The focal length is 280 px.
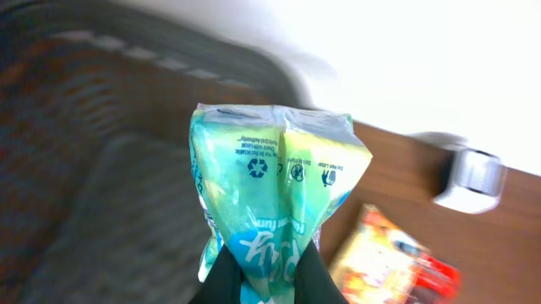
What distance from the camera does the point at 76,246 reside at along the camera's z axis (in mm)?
397

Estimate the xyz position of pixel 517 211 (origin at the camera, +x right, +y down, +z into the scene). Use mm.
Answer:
(575, 137, 632)

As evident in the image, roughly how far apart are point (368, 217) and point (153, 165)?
39.7 centimetres

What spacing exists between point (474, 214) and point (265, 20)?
0.60 m

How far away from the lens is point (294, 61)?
0.51 metres

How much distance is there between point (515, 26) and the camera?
365 millimetres

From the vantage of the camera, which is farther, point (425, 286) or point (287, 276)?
point (425, 286)

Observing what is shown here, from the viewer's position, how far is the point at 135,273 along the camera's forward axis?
15.80 inches

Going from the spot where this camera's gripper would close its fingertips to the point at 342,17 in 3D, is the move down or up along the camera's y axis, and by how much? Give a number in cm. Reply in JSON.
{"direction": "up", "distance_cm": 23.4}

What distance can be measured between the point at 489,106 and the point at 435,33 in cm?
22.1

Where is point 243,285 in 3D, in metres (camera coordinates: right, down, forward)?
(-0.006, 0.031, 0.063)

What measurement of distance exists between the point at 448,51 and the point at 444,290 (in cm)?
41.1

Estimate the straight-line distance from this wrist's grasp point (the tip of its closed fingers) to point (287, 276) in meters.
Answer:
0.03

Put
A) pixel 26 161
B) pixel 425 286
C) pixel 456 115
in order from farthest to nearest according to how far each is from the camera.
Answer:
pixel 456 115
pixel 425 286
pixel 26 161

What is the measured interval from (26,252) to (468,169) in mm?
748

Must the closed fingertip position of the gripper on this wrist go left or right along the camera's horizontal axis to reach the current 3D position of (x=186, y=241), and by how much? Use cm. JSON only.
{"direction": "left", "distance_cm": 13.2}

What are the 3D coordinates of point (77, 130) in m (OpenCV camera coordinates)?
(-0.294, -0.034, 0.413)

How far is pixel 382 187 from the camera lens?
0.58m

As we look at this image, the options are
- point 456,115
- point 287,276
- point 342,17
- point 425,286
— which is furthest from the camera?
point 456,115

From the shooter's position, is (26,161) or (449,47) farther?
(449,47)

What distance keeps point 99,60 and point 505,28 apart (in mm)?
611

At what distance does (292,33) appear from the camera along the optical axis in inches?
17.69

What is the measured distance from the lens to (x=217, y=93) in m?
0.57

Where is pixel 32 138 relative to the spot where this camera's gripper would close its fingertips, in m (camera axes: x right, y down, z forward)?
(-0.310, -0.052, 0.259)

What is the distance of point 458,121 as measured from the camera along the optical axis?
0.56 m

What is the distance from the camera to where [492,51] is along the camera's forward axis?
40.4 centimetres

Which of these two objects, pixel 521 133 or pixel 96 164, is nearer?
pixel 96 164
